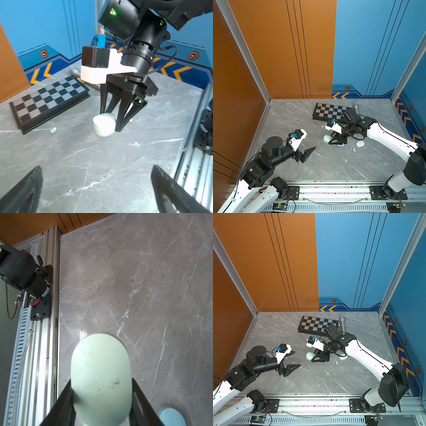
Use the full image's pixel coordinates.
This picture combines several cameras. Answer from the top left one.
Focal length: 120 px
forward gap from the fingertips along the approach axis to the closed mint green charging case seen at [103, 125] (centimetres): 11.3
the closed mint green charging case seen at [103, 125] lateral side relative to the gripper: right
